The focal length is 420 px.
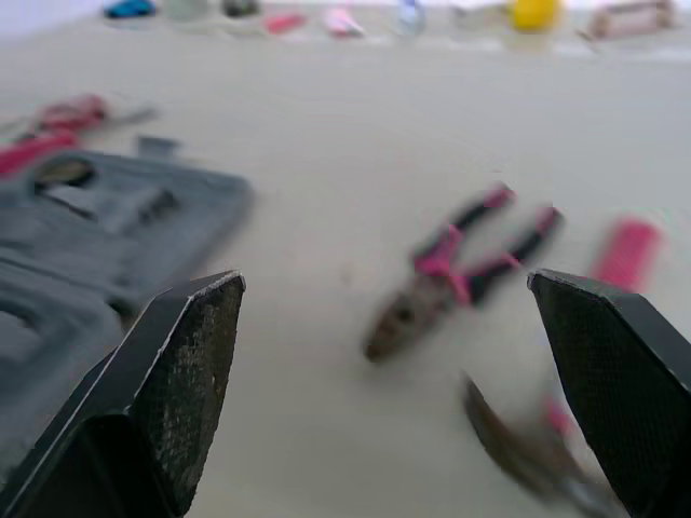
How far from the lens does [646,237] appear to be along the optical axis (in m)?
0.225

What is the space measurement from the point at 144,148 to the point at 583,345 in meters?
0.367

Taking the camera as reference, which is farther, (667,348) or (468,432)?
(468,432)

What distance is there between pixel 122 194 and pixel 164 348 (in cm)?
26.5

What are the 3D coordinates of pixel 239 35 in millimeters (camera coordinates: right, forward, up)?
(-150, 583, 309)

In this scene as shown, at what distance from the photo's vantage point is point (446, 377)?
178 millimetres

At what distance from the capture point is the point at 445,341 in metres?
0.192

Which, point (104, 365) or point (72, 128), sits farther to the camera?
point (72, 128)

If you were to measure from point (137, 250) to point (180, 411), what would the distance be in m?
0.209

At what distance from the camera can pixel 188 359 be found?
0.069m

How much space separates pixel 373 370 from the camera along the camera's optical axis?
0.186m

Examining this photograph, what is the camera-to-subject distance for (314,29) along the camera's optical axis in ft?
1.865

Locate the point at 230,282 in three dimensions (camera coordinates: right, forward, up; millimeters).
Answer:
(-25, 92, -5)

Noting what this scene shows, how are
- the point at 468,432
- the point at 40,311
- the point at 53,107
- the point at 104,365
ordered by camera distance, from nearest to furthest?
the point at 104,365, the point at 468,432, the point at 40,311, the point at 53,107

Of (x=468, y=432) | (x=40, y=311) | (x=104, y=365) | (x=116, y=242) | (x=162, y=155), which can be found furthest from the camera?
(x=162, y=155)

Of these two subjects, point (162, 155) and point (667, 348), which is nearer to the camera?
point (667, 348)

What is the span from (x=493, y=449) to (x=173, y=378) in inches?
5.17

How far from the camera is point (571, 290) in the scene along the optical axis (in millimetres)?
82

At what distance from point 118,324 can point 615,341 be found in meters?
0.214

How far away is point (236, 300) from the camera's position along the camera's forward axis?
3.78 inches

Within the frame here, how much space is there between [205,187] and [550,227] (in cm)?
21.7

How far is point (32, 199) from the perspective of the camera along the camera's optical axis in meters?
0.296

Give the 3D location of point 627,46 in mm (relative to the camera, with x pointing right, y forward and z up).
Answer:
(291, 436, 219)
